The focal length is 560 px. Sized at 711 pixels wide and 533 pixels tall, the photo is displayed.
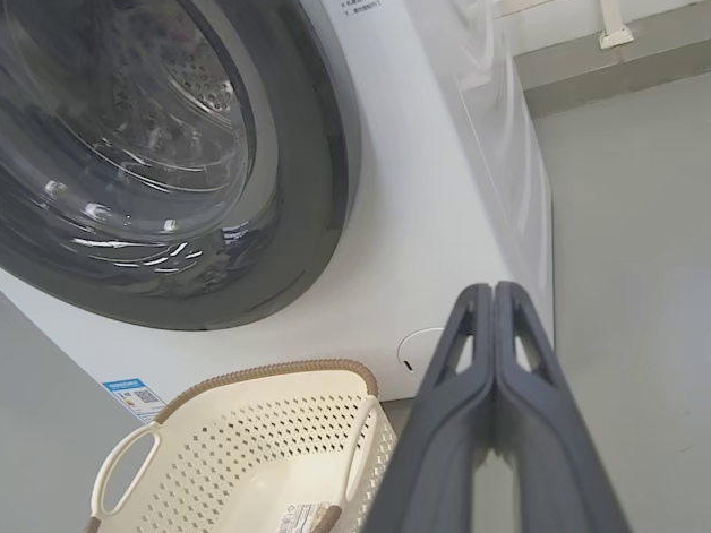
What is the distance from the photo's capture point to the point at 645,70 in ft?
3.248

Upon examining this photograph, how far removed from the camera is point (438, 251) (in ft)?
1.643

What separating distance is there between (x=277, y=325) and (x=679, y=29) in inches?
38.60

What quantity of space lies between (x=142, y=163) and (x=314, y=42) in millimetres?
281

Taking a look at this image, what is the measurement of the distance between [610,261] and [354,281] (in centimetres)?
37.0

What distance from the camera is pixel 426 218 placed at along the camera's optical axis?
480 millimetres

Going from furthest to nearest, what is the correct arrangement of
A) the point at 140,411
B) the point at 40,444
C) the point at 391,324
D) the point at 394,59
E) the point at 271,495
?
the point at 40,444 → the point at 140,411 → the point at 271,495 → the point at 391,324 → the point at 394,59

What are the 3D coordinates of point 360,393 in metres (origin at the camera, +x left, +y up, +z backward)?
(-0.007, -0.129, -0.591)

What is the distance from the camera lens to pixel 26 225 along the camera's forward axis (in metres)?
0.593

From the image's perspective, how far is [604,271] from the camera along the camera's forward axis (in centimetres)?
69.2

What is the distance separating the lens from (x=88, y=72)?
1.730 ft

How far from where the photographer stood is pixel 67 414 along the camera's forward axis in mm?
1016

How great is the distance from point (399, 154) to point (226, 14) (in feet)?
0.521

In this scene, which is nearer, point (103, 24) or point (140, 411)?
point (103, 24)

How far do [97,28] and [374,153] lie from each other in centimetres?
25.3

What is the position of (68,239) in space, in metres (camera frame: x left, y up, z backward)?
(0.271, 0.028, -0.595)

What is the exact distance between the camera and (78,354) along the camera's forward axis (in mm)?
752

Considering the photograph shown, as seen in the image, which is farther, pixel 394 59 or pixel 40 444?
pixel 40 444

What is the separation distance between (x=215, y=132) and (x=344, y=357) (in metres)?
0.274

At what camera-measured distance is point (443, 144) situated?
0.427 metres

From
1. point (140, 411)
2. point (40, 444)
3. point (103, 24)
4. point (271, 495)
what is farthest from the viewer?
point (40, 444)

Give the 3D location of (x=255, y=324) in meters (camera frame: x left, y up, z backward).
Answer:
(0.103, -0.060, -0.632)

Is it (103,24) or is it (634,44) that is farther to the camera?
(634,44)
